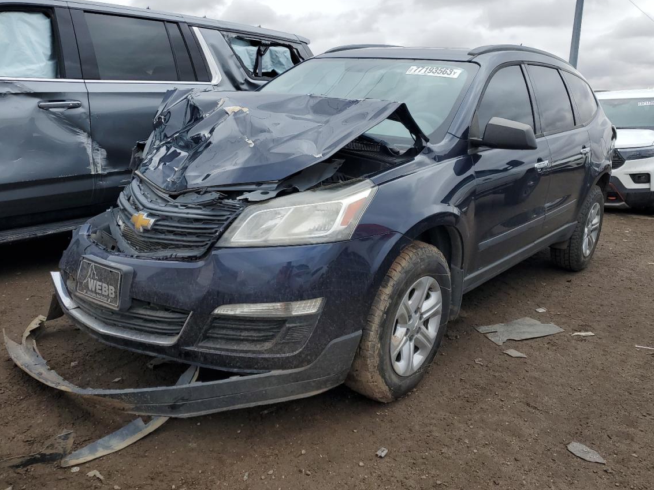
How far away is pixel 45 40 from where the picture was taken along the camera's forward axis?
414 centimetres

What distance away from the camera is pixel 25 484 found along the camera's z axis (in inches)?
82.7

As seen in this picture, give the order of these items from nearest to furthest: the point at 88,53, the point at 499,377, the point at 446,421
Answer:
1. the point at 446,421
2. the point at 499,377
3. the point at 88,53

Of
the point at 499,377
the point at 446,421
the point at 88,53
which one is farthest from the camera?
the point at 88,53

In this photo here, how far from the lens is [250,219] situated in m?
2.30

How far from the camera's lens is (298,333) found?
2263 millimetres

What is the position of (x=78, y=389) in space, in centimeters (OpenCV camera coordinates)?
(-98, 57, 231)

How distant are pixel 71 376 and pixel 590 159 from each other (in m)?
3.96

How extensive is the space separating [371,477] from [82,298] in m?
1.44

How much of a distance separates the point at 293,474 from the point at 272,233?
0.93m

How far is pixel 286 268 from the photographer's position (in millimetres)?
2222

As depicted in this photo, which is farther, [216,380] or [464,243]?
[464,243]

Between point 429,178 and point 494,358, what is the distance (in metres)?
1.22

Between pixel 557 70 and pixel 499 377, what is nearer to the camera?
pixel 499 377

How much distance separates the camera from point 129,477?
2.18m

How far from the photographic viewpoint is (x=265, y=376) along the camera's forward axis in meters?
2.26

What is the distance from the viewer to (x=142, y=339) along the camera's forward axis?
2.31 metres

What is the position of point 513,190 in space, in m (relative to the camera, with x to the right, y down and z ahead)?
(1.10, -0.32, 3.47)

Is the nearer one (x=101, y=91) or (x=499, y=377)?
(x=499, y=377)

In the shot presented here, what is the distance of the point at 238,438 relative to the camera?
2.44m

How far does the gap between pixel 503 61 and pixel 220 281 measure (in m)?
2.39

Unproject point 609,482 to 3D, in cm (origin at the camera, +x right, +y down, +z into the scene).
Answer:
(111, 93, 232)

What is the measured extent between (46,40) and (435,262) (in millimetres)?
3248
